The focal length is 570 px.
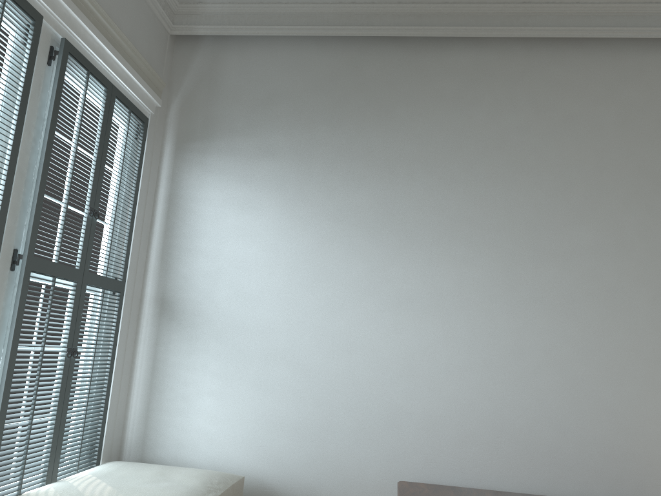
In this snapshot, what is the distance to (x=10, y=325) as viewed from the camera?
235cm

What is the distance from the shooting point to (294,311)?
3267 millimetres

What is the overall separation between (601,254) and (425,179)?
1.05 m

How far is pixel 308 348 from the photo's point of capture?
3.22 m

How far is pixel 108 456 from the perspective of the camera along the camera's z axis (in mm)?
3125

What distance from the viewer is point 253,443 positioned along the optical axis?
315 cm

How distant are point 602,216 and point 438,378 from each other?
1.28 m

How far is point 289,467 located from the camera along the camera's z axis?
311 cm

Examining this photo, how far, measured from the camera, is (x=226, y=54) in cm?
363

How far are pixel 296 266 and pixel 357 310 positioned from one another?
44cm

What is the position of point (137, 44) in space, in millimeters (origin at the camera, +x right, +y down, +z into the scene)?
(-1079, -1140, 3204)

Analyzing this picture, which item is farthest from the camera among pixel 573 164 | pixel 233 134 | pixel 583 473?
pixel 233 134

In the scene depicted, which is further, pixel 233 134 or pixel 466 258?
pixel 233 134

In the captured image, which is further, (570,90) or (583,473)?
(570,90)

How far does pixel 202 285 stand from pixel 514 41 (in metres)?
2.36

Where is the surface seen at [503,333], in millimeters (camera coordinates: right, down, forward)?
(942, 465, 3112)

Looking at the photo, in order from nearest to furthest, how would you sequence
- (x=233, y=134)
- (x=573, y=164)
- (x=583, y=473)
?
(x=583, y=473), (x=573, y=164), (x=233, y=134)

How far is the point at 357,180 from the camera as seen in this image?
3.37 metres

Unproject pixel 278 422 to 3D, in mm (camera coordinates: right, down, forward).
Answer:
(-287, 960, 3159)

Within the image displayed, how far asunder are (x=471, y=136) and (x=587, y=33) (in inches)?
34.3

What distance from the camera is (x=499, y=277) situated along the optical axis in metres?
3.17

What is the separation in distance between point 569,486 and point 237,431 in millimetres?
1767
